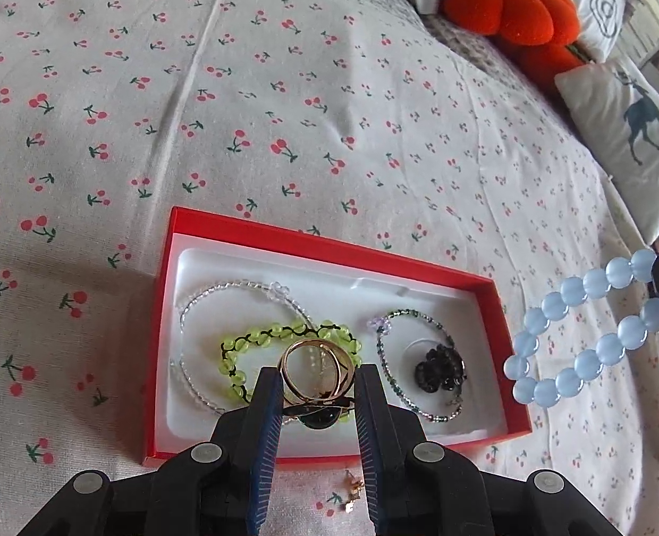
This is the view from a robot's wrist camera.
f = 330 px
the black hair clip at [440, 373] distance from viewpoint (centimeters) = 18.5
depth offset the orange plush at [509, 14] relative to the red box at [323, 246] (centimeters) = 41.5
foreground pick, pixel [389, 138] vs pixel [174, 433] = pixel [174, 433]
